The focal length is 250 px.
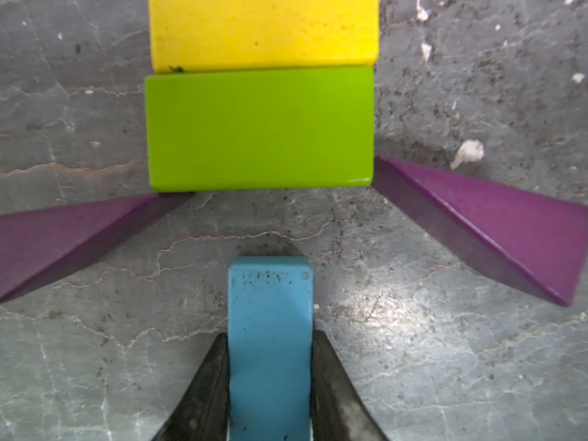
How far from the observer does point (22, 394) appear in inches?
3.76

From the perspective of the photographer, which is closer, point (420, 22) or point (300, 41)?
point (300, 41)

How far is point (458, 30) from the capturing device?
3.64 inches

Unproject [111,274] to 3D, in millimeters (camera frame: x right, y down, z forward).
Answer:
(-74, 20, 93)

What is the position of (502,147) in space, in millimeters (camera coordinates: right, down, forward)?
(76, -25, 98)

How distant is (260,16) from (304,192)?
0.174 feet

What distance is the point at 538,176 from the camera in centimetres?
10.0

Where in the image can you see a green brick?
[261, 128]

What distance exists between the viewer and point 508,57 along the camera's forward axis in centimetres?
9.5

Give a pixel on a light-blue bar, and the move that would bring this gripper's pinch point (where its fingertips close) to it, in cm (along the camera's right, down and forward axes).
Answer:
(269, 298), offset (0.1, -2.3, -1.5)

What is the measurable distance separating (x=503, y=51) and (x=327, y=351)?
11.8cm

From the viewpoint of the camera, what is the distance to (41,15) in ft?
0.267

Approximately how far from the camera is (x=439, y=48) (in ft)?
0.304

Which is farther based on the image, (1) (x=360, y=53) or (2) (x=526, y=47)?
(2) (x=526, y=47)

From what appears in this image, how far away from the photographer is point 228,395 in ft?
0.273

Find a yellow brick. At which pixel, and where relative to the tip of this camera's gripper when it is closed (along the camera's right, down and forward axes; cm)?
(262, 34), offset (0.1, -9.1, -3.6)

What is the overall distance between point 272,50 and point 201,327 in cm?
9.4

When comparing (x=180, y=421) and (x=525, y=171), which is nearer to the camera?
(x=180, y=421)

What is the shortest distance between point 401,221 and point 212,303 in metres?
0.079

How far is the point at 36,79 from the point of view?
84 millimetres
